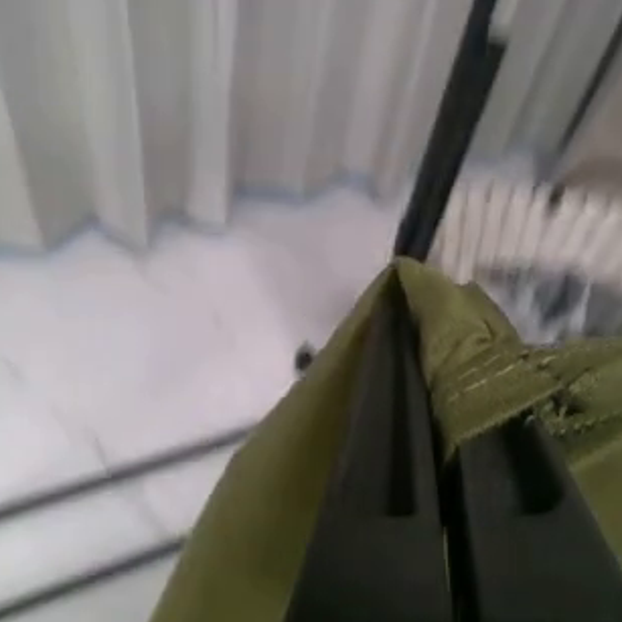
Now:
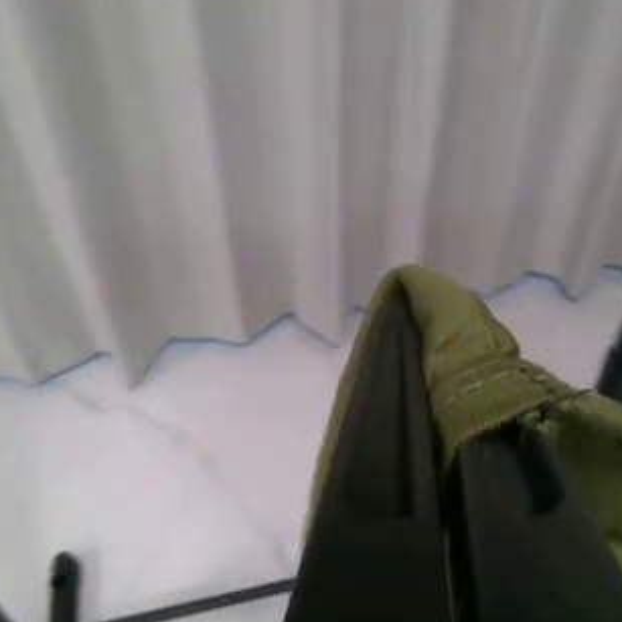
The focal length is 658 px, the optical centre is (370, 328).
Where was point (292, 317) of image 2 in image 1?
[96, 219]
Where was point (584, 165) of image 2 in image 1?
[383, 60]
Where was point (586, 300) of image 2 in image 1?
[396, 198]
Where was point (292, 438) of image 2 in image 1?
[104, 341]
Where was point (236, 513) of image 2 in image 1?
[48, 419]
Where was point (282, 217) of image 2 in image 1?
[73, 107]
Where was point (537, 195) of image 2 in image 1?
[341, 91]
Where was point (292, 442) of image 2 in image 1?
[105, 345]
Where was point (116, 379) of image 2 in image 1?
out of view
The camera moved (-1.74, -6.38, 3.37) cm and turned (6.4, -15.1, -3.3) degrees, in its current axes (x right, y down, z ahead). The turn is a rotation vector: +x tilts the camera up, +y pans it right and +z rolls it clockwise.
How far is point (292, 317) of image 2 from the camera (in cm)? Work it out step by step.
Match in image 1: (96, 219)
Lens distortion: small
Corrected for the turn = (96, 219) rotated by (-6.4, 15.1, 3.3) degrees = (289, 289)
Parallax in y = 289 - 317 = -28 px
Pixels from centre = 289 - 328 = -39 px
Depth = (focal length × move down - pixels from centre × move ahead) / parallax = (658 × (-6.38) - (-39) × 3.37) / (-28) = (-4198.04 - (-131.43)) / (-28) = -4066.61 / (-28) = 145.2 cm
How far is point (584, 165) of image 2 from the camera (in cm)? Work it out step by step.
Match in image 1: (383, 60)
Lens distortion: small
Corrected for the turn = (383, 60) rotated by (-6.4, 15.1, 3.3) degrees = (571, 139)
Parallax in y = 139 - 165 = -26 px
Pixels from centre = 139 - 328 = -189 px
Depth = (focal length × move down - pixels from centre × move ahead) / parallax = (658 × (-6.38) - (-189) × 3.37) / (-26) = (-4198.04 - (-636.93)) / (-26) = -3561.11 / (-26) = 137.0 cm
